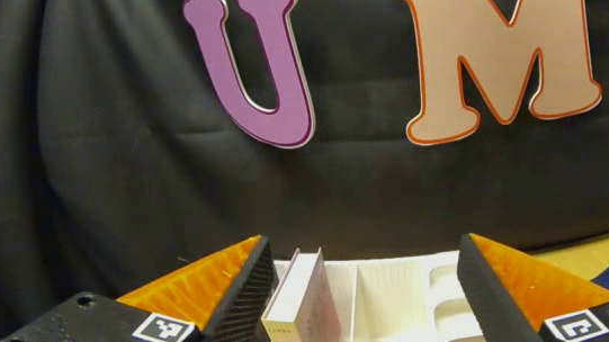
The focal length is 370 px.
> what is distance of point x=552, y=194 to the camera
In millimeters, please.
approximately 520 mm
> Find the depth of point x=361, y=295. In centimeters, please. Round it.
approximately 45 cm
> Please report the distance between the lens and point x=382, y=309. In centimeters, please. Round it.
approximately 46 cm
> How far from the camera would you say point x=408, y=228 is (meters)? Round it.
approximately 0.62 m
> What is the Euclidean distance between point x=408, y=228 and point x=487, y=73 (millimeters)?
approximately 332 mm
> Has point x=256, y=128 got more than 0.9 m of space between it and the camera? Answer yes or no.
no
